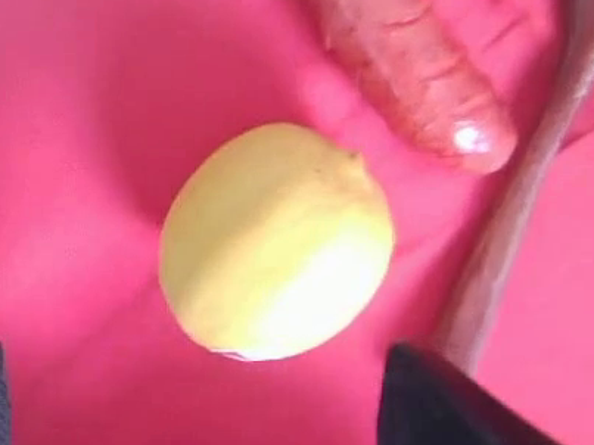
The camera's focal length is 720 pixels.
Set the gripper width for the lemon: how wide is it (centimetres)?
6.2
